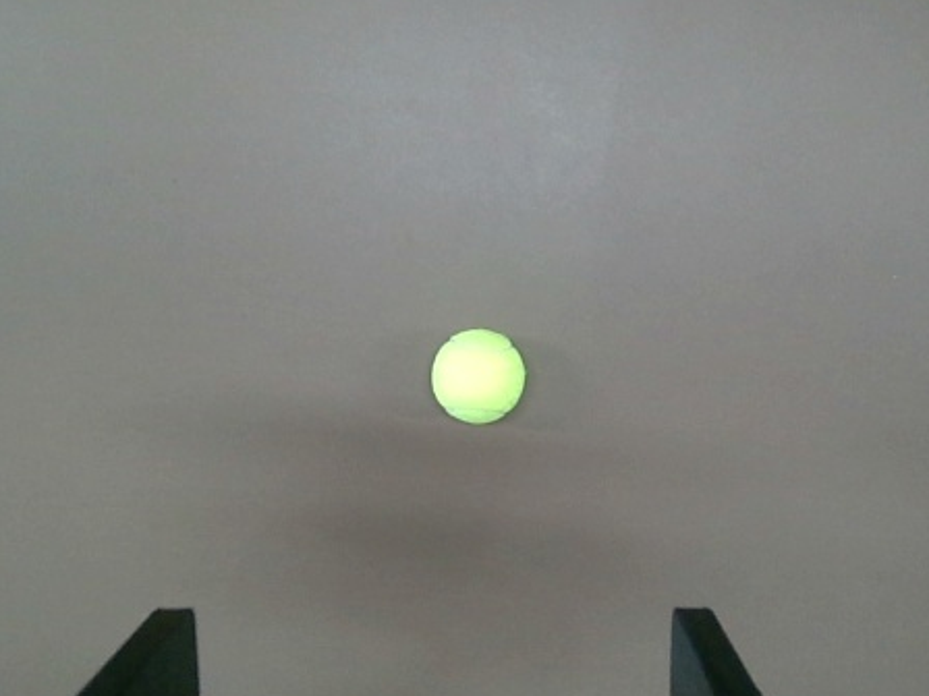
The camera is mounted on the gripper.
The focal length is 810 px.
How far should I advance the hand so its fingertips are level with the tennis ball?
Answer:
38.4 cm
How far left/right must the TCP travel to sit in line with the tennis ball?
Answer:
right by 0.3 cm
